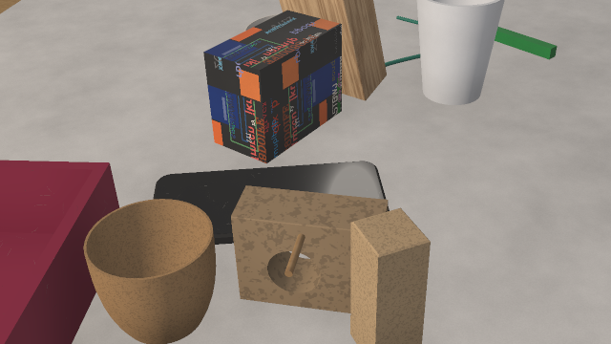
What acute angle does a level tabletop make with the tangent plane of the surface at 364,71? 89 deg
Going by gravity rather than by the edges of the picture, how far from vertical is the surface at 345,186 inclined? 90 deg
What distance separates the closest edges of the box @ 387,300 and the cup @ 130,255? 7.3 centimetres
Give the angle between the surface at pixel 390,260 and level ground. 90 deg
